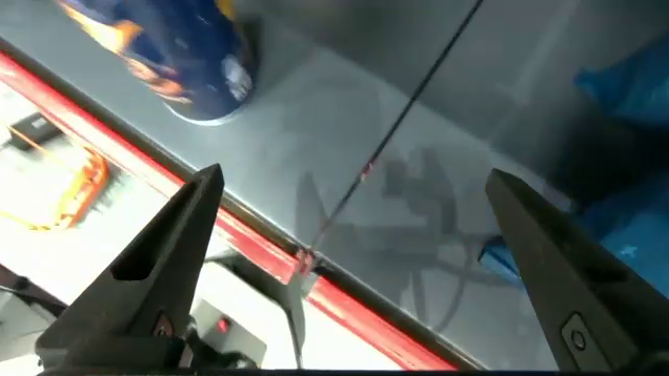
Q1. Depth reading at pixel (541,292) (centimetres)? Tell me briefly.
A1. From the lens, pixel (541,292) is about 9.1 centimeters away.

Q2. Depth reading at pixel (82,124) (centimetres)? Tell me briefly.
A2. From the lens, pixel (82,124) is about 23.5 centimeters away.

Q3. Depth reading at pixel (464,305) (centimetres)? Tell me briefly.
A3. From the lens, pixel (464,305) is about 19.9 centimeters away.

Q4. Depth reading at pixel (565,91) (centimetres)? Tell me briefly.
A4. From the lens, pixel (565,91) is about 22.8 centimeters away.

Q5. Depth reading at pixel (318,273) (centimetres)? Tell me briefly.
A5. From the lens, pixel (318,273) is about 20.7 centimeters away.

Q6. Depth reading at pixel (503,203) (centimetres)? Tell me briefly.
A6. From the lens, pixel (503,203) is about 11.0 centimeters away.

